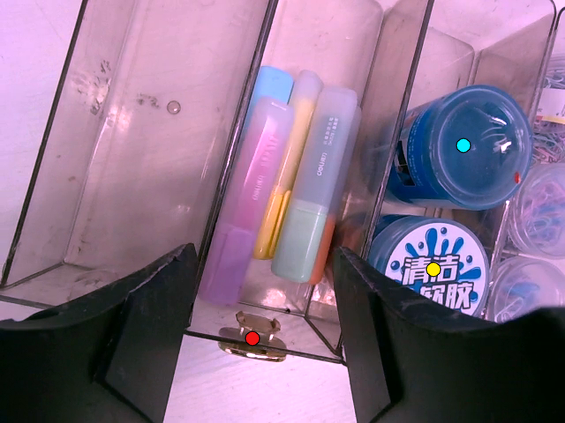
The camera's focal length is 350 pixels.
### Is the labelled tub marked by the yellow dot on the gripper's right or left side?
right

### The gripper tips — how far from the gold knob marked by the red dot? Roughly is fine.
approximately 50 mm

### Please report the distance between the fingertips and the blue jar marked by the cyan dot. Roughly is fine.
approximately 115 mm

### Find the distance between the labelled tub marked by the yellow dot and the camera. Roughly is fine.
approximately 172 mm

